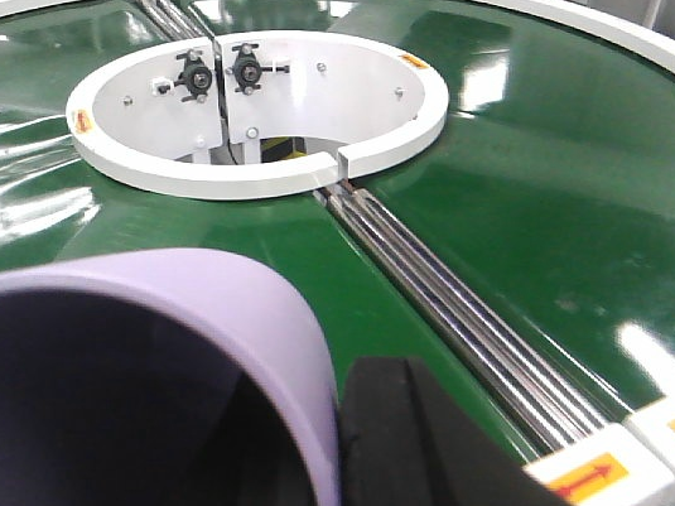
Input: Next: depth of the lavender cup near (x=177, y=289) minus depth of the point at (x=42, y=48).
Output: -1197 mm
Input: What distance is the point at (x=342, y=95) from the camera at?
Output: 1320 mm
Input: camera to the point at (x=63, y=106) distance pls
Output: 1084 mm
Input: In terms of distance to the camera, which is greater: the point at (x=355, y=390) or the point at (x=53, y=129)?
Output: the point at (x=53, y=129)
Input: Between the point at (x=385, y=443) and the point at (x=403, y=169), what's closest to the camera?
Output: the point at (x=385, y=443)
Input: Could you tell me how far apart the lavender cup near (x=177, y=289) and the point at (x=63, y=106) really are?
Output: 1114 mm
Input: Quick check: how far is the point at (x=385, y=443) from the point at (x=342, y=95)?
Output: 1284 mm
